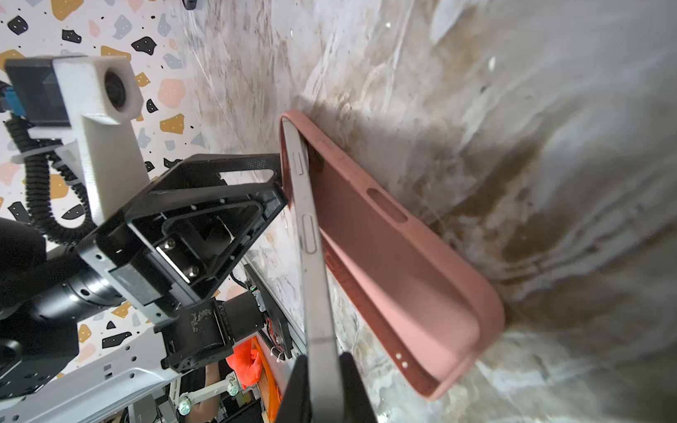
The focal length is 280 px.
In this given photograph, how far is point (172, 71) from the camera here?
586mm

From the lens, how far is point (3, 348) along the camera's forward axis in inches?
6.97

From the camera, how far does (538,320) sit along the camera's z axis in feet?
0.270

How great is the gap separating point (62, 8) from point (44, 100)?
57.9cm

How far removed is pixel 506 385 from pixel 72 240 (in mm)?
231

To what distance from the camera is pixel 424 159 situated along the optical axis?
99 millimetres

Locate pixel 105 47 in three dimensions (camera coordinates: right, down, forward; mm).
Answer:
(-458, -302, 524)

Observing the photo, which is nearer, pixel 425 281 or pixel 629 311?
pixel 629 311

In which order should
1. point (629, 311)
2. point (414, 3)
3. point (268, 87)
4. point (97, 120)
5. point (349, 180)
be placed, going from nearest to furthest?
point (629, 311) → point (414, 3) → point (349, 180) → point (97, 120) → point (268, 87)

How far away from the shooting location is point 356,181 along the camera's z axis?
0.120 metres

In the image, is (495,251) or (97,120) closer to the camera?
(495,251)

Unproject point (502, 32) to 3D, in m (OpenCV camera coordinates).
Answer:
(0.039, -0.040, 0.068)

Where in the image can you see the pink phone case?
[385,264]

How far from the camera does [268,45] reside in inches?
7.04

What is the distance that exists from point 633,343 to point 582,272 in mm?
16

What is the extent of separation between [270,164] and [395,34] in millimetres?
125

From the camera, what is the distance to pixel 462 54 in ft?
0.254

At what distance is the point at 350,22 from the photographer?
0.359 ft
